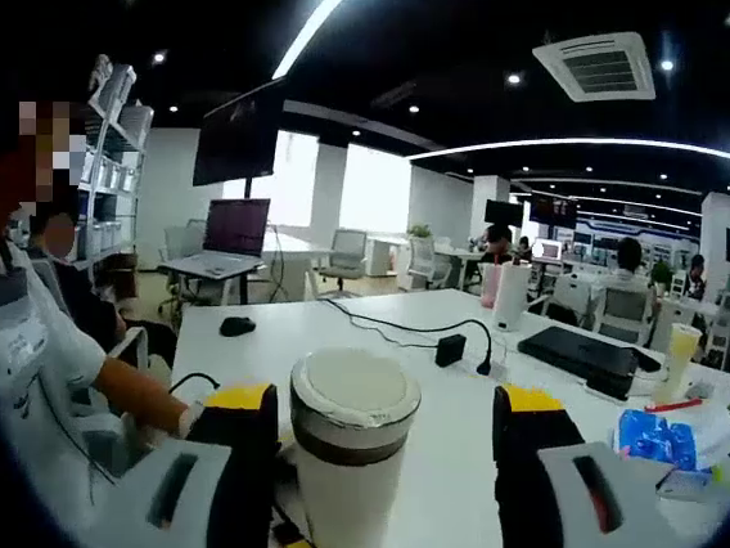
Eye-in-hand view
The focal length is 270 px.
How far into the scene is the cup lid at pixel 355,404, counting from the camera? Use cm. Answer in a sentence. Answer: The camera sees the cup lid at pixel 355,404 at a depth of 10 cm.
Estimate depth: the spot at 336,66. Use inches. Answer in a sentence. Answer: The spot at 336,66 is at a depth of 100 in.
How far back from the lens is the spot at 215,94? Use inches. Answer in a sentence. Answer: From where the picture was taken, the spot at 215,94 is about 110 in away.
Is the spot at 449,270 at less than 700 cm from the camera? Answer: yes
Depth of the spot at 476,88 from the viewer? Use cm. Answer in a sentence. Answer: The camera is separated from the spot at 476,88 by 251 cm.
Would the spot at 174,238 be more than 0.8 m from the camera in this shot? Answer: yes
